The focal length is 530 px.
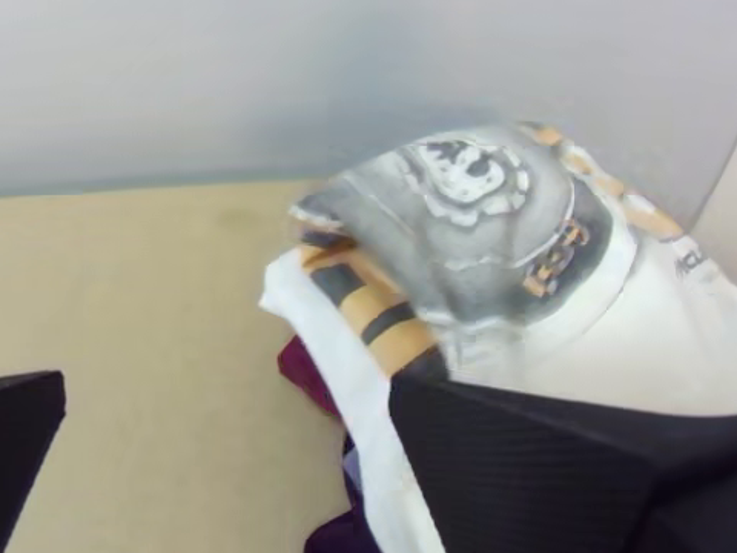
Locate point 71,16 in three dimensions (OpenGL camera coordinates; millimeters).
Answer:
(-229, 214, -339)

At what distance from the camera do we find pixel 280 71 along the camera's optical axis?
414mm

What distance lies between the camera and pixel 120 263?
375mm

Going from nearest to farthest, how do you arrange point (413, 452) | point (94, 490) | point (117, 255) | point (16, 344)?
point (413, 452) < point (94, 490) < point (16, 344) < point (117, 255)

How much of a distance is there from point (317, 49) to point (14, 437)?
1.299ft

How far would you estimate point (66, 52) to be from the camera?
1.196 ft

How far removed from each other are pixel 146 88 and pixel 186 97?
1.44 inches

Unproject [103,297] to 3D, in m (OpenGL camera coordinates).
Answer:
(-0.194, -0.017, -0.355)

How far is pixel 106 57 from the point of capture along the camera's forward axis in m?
0.376

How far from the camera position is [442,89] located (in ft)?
1.457

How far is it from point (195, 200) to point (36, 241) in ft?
0.479

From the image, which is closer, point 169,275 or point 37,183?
point 169,275

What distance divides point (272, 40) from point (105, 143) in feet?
0.630

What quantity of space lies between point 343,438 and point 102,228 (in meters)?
0.264

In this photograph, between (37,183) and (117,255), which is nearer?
(117,255)

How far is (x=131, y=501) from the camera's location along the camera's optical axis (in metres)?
0.269

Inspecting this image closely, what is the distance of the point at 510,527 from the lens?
2.81 inches

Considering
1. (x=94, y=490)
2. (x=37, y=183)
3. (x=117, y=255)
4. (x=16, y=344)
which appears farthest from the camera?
(x=37, y=183)

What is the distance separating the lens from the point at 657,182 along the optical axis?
0.550 m

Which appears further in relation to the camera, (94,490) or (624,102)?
(624,102)

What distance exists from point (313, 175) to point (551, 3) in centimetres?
27.8

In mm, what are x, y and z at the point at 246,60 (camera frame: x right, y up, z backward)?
(-95, 179, -402)

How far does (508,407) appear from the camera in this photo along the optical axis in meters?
0.074
